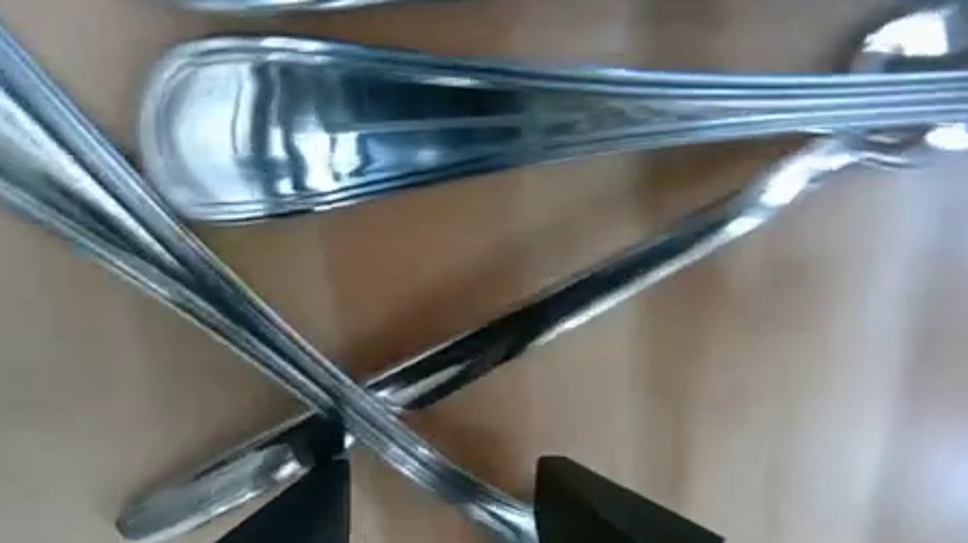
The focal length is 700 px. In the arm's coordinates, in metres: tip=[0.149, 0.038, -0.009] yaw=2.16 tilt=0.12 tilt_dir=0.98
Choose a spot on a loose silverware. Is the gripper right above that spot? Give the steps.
Loose silverware: at (406, 395)
Spot straight below the gripper: (447, 476)
Gap right in the image ≈ -0.007 m
Gap up in the image ≈ 0.014 m
Image right, in the arm's axes = (cos(yaw), sin(yaw)) = (cos(2.16), sin(2.16)) = (-0.556, 0.831)
Image up, in the arm's axes = (-sin(yaw), cos(yaw)) = (-0.831, -0.556)
Move = gap right × image right + gap up × image up = -0.007 × (-0.556, 0.831) + 0.014 × (-0.831, -0.556) = (-0.008, -0.014) m
Goal = tip + move = (0.149, 0.038) + (-0.008, -0.014) = (0.141, 0.024) m
Distance to move = √((-0.008)² + (-0.014)²) = 0.016 m
Lined up (within 0.02 m)? 0.016 < 0.02, so yes
